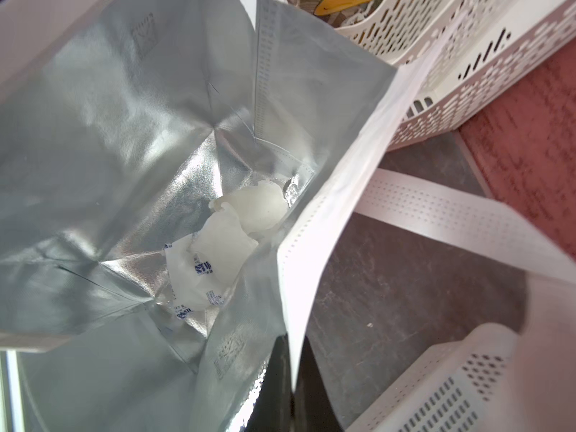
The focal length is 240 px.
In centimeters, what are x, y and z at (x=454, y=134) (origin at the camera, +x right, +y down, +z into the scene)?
(30.4, -13.9, 43.7)

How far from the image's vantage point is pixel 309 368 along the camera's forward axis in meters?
0.076

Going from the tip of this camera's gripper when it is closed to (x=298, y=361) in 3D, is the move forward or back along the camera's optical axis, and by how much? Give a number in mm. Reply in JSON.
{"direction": "back", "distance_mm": 22}

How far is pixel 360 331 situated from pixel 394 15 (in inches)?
17.22

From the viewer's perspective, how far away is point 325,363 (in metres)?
0.331

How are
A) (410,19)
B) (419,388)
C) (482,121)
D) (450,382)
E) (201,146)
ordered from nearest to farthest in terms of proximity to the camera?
1. (419,388)
2. (201,146)
3. (450,382)
4. (410,19)
5. (482,121)

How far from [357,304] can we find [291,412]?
0.314 m

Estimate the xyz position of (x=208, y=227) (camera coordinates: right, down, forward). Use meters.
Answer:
(-0.104, 0.014, 0.319)

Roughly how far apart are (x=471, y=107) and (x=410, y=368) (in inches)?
14.08

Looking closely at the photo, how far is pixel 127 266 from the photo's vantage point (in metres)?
0.307

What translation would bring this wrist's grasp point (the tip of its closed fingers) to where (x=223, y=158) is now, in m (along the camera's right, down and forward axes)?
(-0.087, -0.120, 0.226)

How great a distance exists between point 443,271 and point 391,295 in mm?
94

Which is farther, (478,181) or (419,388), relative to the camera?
(478,181)

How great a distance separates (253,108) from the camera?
9.41 inches

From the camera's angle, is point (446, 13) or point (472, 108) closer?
point (446, 13)

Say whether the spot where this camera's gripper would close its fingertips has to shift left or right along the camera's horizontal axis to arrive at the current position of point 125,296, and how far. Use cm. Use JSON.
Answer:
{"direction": "left", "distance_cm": 20.4}

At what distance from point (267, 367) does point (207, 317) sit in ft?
0.856

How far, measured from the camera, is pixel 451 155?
42.5 centimetres

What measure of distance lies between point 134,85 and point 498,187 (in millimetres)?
549

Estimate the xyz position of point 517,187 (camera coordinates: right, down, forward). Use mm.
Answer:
(380, -44, 399)

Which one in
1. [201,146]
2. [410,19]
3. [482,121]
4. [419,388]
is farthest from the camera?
[482,121]

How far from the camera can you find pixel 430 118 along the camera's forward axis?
0.346 metres

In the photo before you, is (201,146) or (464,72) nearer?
(201,146)

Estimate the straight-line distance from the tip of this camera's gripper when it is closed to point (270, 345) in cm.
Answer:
4.6

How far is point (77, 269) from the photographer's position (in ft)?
0.921

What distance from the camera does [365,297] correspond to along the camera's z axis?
0.357m

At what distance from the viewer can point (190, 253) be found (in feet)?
1.047
